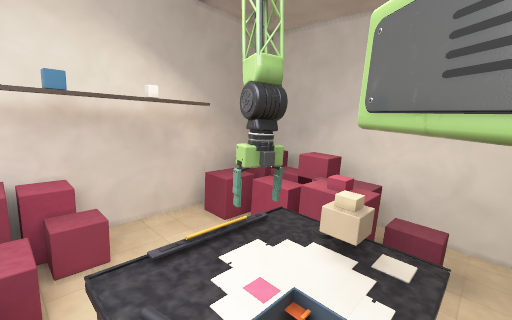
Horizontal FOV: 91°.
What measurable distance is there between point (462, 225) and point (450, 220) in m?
0.10

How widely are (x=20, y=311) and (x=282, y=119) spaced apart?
3256 millimetres

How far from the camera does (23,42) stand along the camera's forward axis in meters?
1.87

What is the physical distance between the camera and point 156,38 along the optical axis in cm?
254.5

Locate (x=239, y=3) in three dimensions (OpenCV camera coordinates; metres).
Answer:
(-0.185, -1.752, 2.817)

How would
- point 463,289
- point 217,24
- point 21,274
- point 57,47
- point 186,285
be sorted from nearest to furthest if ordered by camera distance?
1. point 186,285
2. point 21,274
3. point 463,289
4. point 57,47
5. point 217,24

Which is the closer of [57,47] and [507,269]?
[57,47]

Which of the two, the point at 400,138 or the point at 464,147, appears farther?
the point at 400,138

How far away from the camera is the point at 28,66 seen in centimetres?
190.8

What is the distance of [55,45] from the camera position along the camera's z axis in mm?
1999

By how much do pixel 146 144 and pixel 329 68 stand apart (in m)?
2.37

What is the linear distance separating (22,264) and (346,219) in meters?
1.66

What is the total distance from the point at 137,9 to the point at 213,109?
1268 millimetres

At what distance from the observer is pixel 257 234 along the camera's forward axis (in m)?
1.27

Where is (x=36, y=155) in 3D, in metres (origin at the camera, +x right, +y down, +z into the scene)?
(-1.769, -0.036, 2.027)

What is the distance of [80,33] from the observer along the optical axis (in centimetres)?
210.0

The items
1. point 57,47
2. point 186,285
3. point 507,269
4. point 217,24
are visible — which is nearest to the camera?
point 186,285

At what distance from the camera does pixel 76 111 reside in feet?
7.12

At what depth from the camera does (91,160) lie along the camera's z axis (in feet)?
7.58

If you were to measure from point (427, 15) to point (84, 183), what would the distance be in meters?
2.75

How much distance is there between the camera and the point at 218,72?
10.338 ft

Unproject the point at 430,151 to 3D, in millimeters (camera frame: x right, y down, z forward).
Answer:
(1749, -85, 2521)

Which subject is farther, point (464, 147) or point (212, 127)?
point (212, 127)
